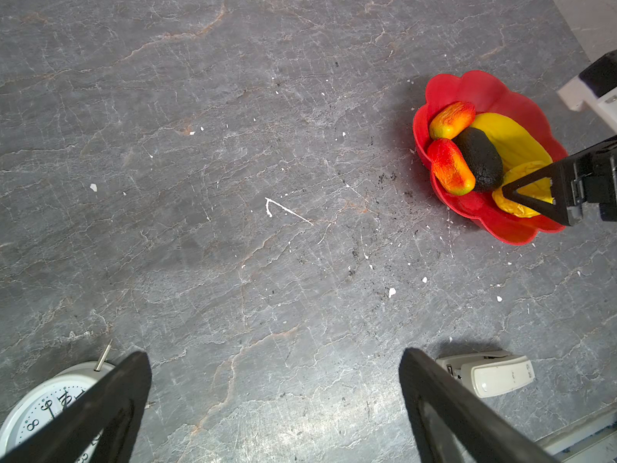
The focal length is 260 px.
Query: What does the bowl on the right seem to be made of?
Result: It looks like it is made of plastic.
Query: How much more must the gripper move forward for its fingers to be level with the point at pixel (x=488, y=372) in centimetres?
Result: about 11.8 centimeters
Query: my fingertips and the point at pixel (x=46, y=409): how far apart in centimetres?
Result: about 23.6 centimeters
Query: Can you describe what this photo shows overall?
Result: A grey, marbled surface is seen from above, with dark gripper fingers at the bottom edge and another black gripper reaching in from the right. That gripper is over a red bowl holding colourful items that look like toy fruit. A round white device with a dial is at the lower left, and a small off-white object is at the lower right.
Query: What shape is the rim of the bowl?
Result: The rim is scalloped, like the petals of a flower.
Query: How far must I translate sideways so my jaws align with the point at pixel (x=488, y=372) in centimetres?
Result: 23.0 centimeters to the right
